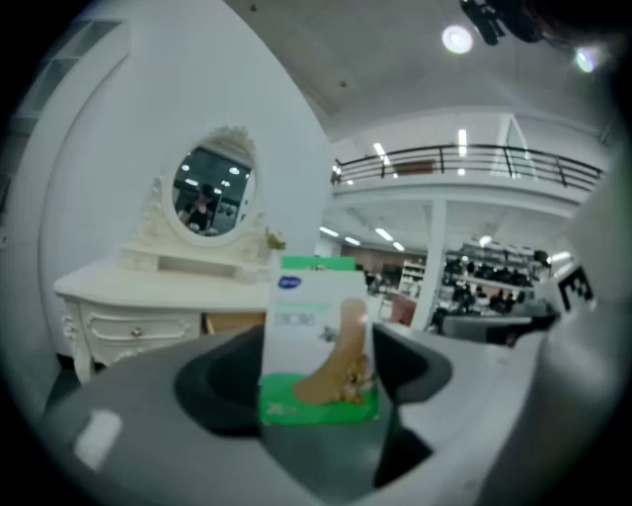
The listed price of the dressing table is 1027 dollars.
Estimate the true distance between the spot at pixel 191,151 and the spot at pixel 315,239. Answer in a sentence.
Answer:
As the crow flies, the spot at pixel 191,151 to the spot at pixel 315,239 is 106.5cm.
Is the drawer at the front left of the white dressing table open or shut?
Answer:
The drawer is shut.
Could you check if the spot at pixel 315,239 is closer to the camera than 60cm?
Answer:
nope
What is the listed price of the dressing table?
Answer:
The listed price of the dressing table is 1027 dollars.
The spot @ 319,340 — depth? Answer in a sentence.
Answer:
The spot @ 319,340 has a depth from the camera of 8.1cm.
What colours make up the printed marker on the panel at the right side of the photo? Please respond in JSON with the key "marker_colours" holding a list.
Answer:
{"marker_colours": ["black", "white"]}
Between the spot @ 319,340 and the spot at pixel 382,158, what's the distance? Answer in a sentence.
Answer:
The Euclidean distance from the spot @ 319,340 to the spot at pixel 382,158 measures 383.9cm.
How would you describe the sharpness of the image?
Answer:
Soft and somewhat blurry
